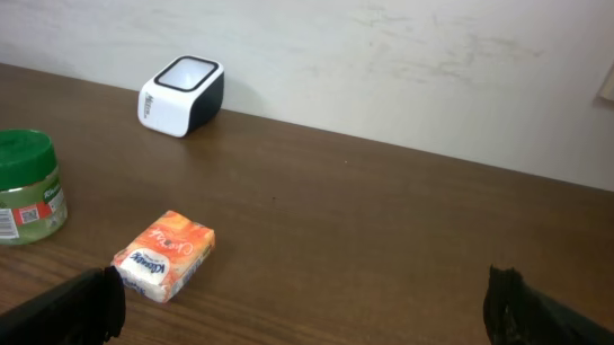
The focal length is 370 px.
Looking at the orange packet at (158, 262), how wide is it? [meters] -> I'd say 0.075 meters.
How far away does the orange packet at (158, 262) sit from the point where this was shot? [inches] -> It's roughly 11.5 inches from the lens.
